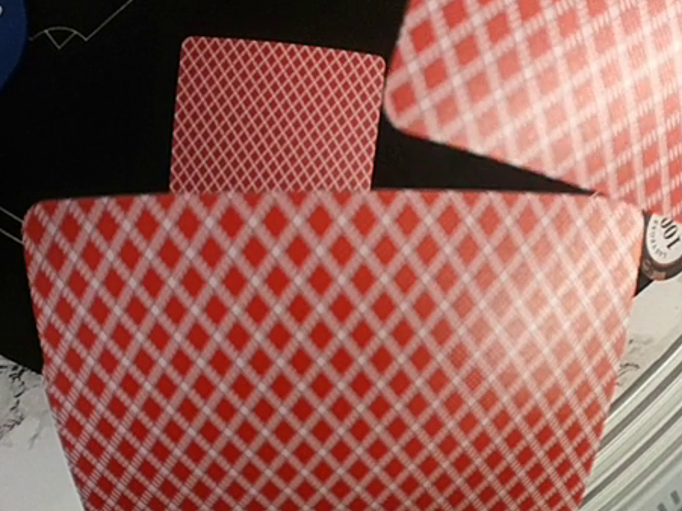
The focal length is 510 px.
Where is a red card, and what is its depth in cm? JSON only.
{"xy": [272, 115], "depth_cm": 15.0}
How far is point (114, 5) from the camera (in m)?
0.133
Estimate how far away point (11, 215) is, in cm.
14.7
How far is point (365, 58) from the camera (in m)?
0.149
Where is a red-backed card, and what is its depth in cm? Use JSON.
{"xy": [330, 402], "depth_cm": 4.6}
